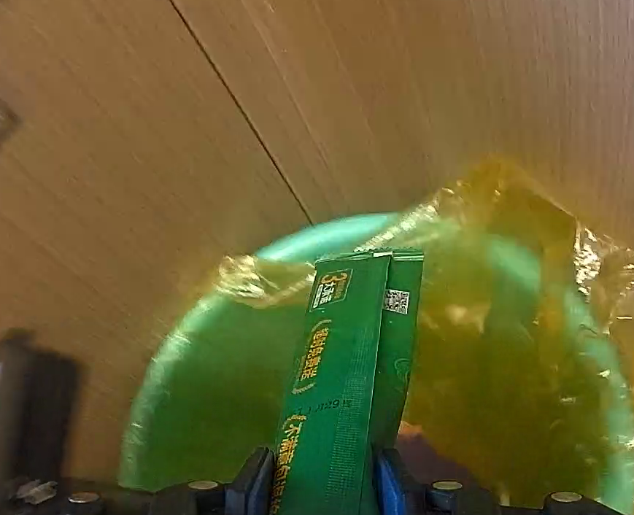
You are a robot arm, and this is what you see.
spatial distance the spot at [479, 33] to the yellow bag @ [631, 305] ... 134 mm.
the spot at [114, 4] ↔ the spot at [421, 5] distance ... 157 mm.
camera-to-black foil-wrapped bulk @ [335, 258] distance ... No black foil-wrapped bulk visible.
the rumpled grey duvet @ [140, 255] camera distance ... Not in the image.
